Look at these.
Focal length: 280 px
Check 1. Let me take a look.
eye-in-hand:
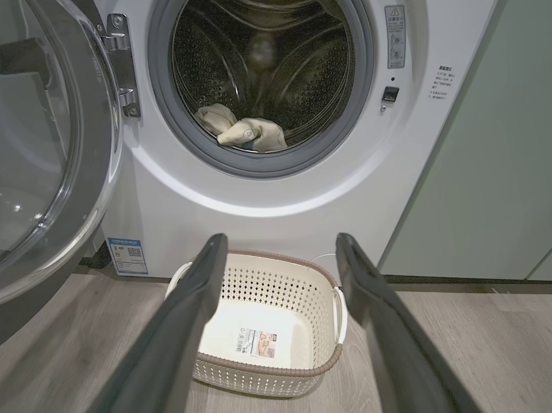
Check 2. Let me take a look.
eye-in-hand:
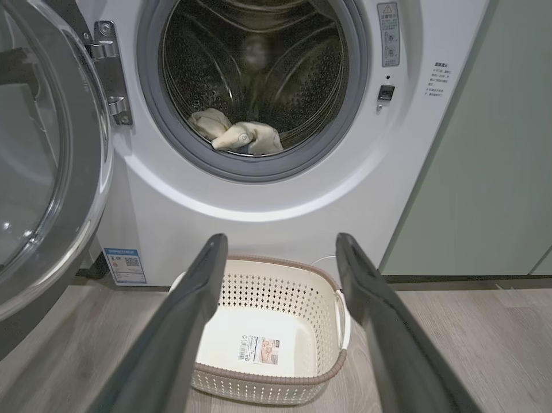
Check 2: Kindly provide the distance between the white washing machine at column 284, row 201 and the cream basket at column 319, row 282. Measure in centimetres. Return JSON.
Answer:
{"estimate_cm": 17.2}
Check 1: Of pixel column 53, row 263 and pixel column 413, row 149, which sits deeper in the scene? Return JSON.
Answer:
{"estimate": "pixel column 413, row 149"}
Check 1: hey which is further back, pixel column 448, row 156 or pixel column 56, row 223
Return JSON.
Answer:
{"estimate": "pixel column 448, row 156"}
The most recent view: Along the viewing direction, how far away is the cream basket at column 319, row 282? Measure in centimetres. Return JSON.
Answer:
{"estimate_cm": 54.9}
